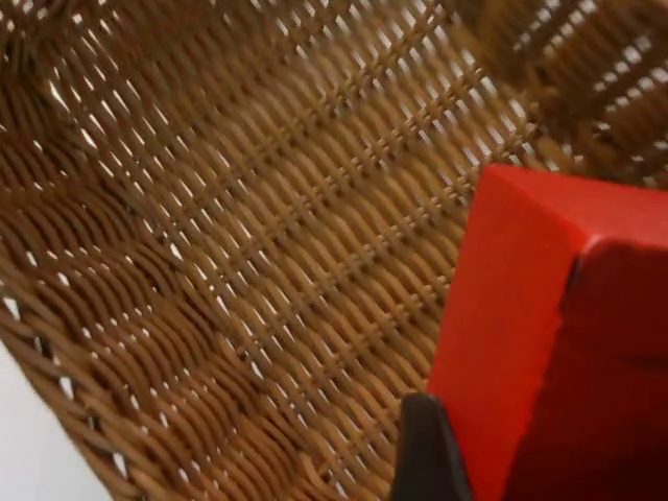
Need depth of the spot at [602, 362] from the camera.
Options: 189 mm | 130 mm | 89 mm
Answer: 89 mm
What is the depth value of the spot at [659, 375]?
Options: 158 mm | 90 mm | 51 mm
Answer: 90 mm
Guess how far the spot at [403, 450] is from the lens.
Options: 159 mm | 57 mm | 34 mm | 95 mm
Answer: 95 mm
I'd like to know the distance between the spot at [659, 375] and the spot at [407, 458].
Options: 120 mm | 67 mm | 37 mm
Answer: 37 mm
Is the spot at [29, 405] farther from the camera than the spot at [407, 458], or is it the other way around?
Options: the spot at [29, 405] | the spot at [407, 458]
Answer: the spot at [29, 405]
